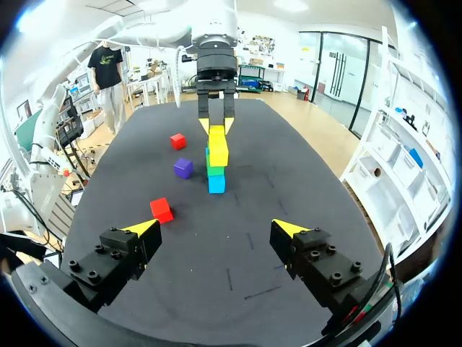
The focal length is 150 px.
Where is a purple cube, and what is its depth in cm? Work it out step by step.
Pixel: (183, 166)
Edge pixels: (175, 164), (191, 172)
Span in the image = √((191 − 175)² + (172 − 164)²) = 18 px
Real span ≈ 3.9 cm
Distance from the camera = focal length × real span / span in the image = 150 × 3.9 / 18 = 32.5 cm
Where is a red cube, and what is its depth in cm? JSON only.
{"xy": [159, 206], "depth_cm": 23.5}
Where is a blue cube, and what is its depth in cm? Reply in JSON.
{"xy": [217, 182], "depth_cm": 28.6}
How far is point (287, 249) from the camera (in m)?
0.072
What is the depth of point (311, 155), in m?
0.405
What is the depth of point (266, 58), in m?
3.595
